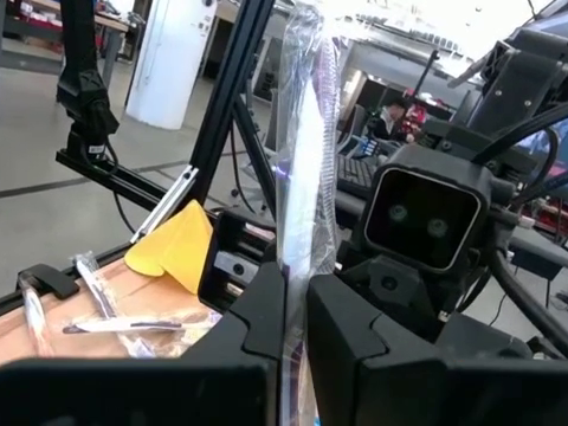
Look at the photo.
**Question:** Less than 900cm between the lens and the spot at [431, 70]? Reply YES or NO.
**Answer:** YES

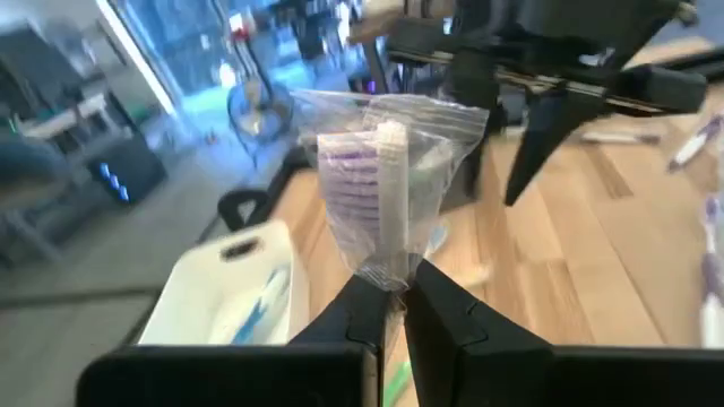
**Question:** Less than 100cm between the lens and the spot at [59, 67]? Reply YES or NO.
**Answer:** NO

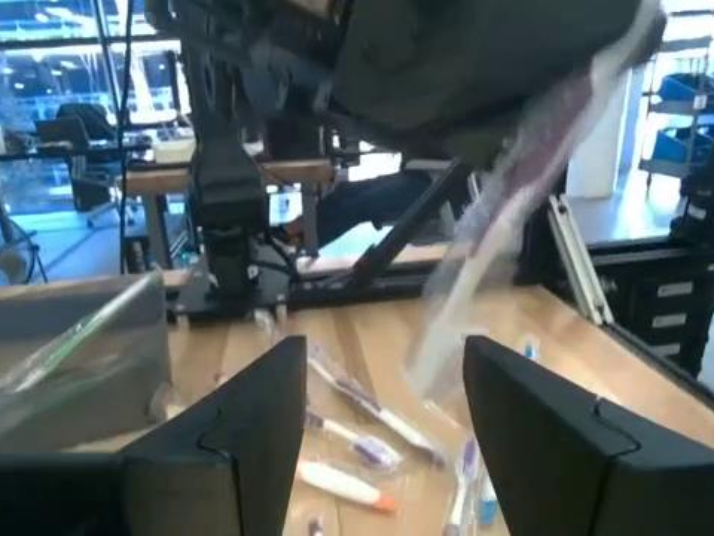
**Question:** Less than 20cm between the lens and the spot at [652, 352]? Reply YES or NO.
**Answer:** NO

